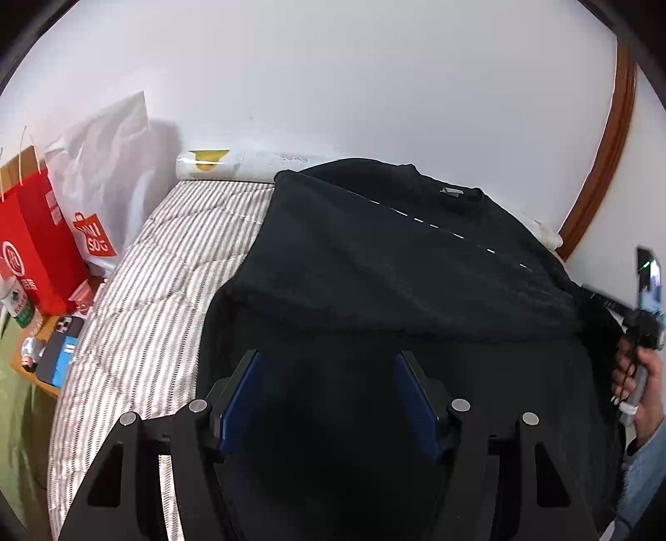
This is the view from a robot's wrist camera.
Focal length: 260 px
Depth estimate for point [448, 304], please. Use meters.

0.233 meters

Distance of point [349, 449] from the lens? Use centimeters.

13.1 centimeters

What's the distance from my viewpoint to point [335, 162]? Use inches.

13.0 inches

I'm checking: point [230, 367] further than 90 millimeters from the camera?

yes

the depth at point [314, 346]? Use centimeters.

17.6 centimeters

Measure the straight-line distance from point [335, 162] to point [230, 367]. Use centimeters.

30.0 centimeters

